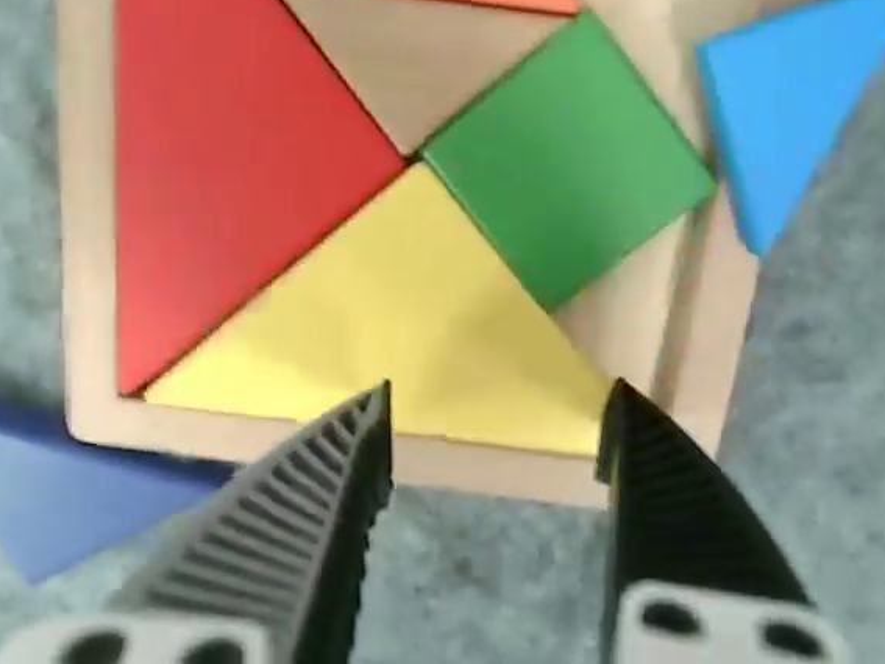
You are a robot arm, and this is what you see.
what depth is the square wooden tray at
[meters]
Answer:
Around 0.128 m.
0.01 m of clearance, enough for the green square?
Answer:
No.
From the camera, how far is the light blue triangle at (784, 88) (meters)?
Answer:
Around 0.109 m.
